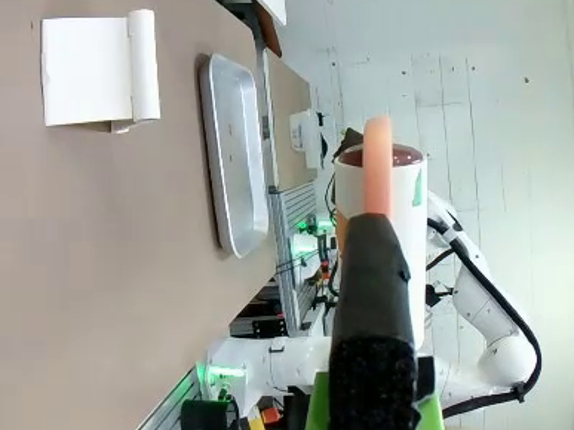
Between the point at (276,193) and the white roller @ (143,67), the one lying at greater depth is the point at (276,193).
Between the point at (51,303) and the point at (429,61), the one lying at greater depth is the point at (429,61).
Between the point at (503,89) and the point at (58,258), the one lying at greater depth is the point at (503,89).
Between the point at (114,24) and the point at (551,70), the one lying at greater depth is the point at (551,70).
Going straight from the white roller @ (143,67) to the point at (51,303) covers 0.23 m.
